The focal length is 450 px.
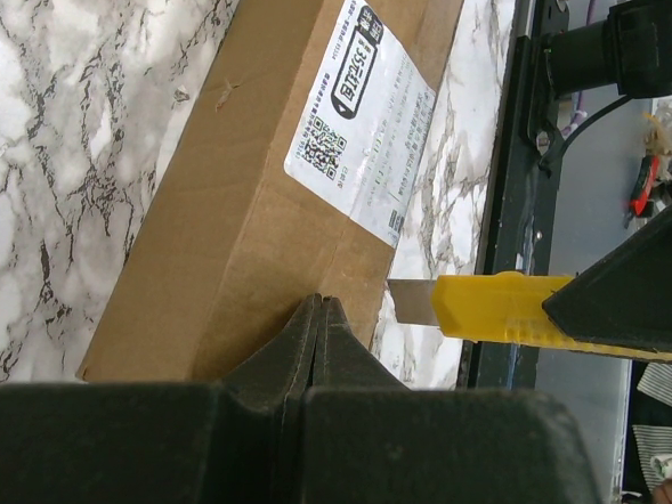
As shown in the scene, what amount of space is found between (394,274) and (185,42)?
0.182m

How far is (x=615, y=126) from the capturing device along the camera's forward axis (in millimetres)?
694

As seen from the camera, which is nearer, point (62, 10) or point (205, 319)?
point (205, 319)

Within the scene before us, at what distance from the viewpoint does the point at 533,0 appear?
1.481ft

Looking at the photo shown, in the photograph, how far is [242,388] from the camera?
0.250 feet

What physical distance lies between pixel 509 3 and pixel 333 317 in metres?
0.432

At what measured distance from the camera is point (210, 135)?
0.549 ft

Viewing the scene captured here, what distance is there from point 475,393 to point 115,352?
146mm

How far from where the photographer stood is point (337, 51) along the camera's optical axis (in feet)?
0.501

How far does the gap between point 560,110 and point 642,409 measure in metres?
0.785

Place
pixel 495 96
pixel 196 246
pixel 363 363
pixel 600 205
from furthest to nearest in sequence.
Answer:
pixel 600 205 > pixel 495 96 > pixel 196 246 > pixel 363 363

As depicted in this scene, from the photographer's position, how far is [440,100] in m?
0.338

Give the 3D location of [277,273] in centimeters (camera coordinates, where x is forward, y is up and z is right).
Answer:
(13.9, -0.7, -1.8)

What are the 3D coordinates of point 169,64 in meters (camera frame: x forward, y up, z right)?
(0.187, 0.079, -0.070)

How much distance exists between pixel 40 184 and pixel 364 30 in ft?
0.416

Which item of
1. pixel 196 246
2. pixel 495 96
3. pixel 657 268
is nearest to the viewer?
pixel 657 268

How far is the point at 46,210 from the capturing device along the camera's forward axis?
0.156 meters

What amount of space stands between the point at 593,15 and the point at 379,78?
608mm

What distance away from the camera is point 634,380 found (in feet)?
3.050

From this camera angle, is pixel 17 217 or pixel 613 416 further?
pixel 613 416

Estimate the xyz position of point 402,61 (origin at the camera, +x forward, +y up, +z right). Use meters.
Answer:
(0.177, 0.076, 0.026)

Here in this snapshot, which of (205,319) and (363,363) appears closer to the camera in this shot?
(363,363)

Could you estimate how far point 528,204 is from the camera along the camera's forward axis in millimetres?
454
